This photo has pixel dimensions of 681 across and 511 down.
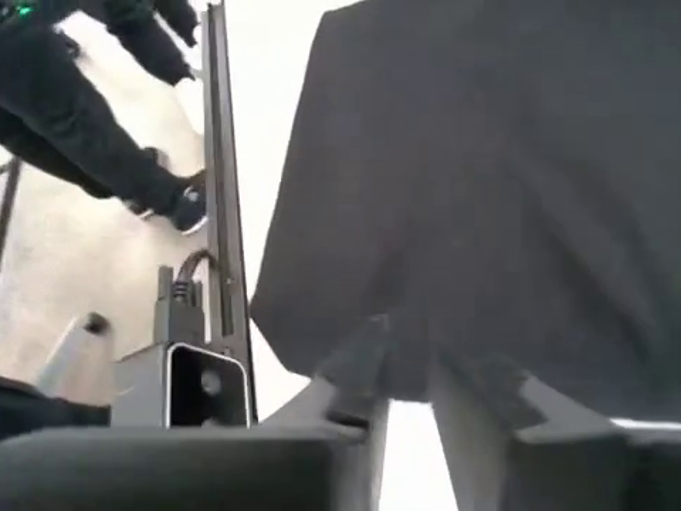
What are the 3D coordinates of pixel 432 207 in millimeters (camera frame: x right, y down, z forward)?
(44, -23, 222)

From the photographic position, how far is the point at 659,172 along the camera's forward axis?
0.183 m

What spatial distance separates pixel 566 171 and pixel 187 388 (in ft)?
0.595

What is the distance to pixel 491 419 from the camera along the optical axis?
6.4 centimetres

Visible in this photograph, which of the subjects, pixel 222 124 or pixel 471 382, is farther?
pixel 222 124

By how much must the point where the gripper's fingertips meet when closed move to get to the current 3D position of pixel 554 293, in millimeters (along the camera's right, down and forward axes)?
(69, -4, 71)

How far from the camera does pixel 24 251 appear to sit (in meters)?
1.893

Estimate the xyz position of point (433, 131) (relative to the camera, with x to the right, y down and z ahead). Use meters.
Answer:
(0.049, -0.065, 0.239)

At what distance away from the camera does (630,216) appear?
0.591 feet

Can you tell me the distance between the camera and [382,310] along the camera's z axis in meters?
0.207

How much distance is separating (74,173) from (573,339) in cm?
145.2

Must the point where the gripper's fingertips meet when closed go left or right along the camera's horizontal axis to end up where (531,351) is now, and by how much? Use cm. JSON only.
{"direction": "right", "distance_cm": 5.7}

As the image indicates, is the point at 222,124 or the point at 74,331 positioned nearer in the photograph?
the point at 222,124

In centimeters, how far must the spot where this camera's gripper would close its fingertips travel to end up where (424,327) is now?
8.9

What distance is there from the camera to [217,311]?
0.236 metres

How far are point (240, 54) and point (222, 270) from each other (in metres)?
0.177

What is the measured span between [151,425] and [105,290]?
63.58 inches

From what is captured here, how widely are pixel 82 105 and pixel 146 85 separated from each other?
0.874 metres

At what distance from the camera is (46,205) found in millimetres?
1980

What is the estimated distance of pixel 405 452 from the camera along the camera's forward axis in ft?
0.575

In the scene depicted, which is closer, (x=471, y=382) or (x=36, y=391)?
(x=471, y=382)

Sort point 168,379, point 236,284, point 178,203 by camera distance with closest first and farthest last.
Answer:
1. point 168,379
2. point 236,284
3. point 178,203

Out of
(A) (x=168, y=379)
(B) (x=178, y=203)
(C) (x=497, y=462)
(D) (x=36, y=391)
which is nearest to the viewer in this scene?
(C) (x=497, y=462)

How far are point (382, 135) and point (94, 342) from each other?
153.4cm

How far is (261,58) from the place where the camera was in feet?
1.064

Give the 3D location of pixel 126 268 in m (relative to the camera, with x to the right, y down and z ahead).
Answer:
(-0.725, 0.046, 1.598)

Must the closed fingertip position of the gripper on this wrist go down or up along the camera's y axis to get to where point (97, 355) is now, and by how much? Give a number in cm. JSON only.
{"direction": "down", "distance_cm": 29.6}
